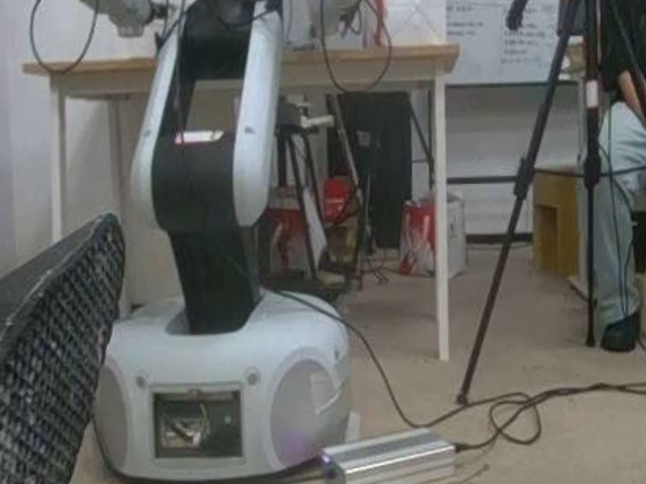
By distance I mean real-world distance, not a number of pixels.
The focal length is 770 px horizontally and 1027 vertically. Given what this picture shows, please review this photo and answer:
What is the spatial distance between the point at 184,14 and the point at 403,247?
1.965m

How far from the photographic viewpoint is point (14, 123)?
273.6 centimetres

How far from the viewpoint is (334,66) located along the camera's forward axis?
1914 millimetres

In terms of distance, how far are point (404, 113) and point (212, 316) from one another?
8.335 feet

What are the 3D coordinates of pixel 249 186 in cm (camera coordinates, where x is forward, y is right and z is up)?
(138.0, -13.0, 7.5)

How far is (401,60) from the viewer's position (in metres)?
1.951

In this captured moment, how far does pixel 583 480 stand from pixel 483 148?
9.830 ft

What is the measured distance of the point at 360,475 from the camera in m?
1.332

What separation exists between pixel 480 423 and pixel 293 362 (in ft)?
1.591

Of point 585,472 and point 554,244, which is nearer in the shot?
point 585,472

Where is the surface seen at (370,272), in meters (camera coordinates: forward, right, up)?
(3.320, 0.208, -0.099)

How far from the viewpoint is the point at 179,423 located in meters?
1.384

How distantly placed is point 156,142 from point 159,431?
389 millimetres

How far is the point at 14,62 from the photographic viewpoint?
2.729 m

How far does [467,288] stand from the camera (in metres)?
3.004

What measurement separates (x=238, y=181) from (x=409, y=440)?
0.484 metres

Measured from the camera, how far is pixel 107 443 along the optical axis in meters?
1.463

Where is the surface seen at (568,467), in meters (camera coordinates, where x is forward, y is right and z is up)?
(1.420, 0.463, -0.319)

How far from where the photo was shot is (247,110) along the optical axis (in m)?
1.435
